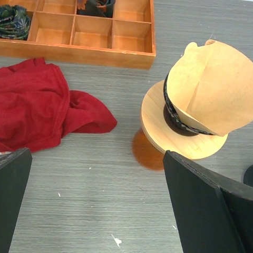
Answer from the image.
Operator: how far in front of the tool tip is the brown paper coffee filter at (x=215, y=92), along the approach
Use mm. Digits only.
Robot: 128
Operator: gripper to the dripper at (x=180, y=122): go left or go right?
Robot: right
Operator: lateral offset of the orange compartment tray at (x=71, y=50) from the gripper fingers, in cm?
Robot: left: 5.3
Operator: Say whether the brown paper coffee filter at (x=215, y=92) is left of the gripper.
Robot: no
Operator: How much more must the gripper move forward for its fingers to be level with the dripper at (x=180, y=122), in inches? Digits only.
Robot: 3.2
